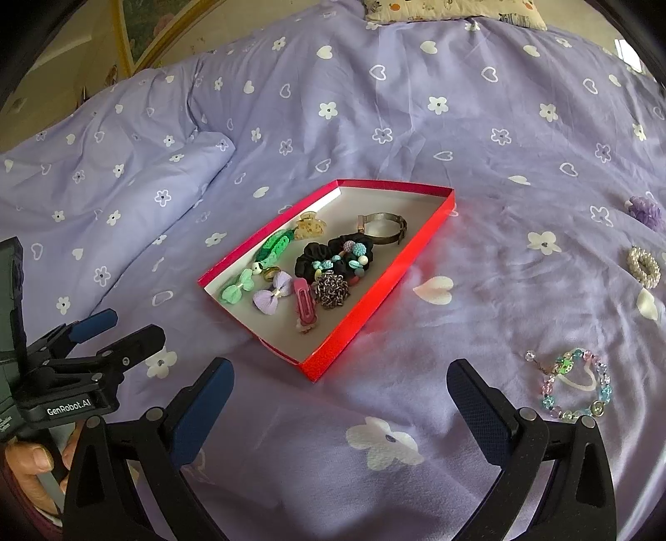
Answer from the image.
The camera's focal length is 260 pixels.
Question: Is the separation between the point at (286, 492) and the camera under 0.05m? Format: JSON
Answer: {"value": false}

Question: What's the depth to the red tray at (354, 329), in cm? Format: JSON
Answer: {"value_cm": 19}

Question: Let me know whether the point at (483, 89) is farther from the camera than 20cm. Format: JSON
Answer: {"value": true}

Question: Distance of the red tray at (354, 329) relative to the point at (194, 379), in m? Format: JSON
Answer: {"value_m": 0.16}

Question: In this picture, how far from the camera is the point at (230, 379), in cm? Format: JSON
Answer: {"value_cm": 10}

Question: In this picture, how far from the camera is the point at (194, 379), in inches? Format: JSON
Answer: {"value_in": 8}

